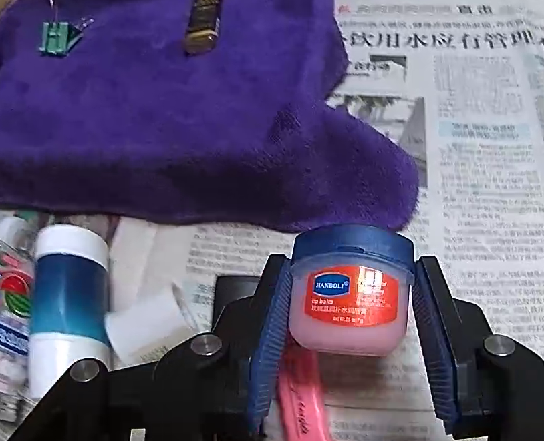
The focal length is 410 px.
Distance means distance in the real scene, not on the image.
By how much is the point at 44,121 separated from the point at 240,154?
0.180 m

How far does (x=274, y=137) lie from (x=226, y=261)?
0.190 ft

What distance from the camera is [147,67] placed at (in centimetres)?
25.4

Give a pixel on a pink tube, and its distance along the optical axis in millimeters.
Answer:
(305, 419), 131 millimeters

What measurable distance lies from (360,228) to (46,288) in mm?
128

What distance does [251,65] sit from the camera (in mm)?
232

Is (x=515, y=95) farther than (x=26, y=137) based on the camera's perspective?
No

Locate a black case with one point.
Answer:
(238,295)

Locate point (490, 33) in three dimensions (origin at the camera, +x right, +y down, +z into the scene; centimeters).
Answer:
(13.5, -11.7, 21.3)

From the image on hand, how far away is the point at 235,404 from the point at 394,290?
0.057m

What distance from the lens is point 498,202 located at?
164 mm

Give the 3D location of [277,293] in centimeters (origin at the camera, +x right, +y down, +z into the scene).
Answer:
(0.1, 1.8, 10.2)

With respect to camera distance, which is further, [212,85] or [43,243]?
[212,85]

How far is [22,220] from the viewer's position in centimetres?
20.1

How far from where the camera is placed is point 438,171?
0.179 meters

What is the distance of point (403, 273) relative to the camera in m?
0.109

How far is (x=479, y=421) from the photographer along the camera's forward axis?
0.061 metres

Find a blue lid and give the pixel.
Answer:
(354, 245)

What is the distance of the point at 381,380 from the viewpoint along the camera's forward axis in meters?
0.142

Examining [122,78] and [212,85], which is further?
[122,78]
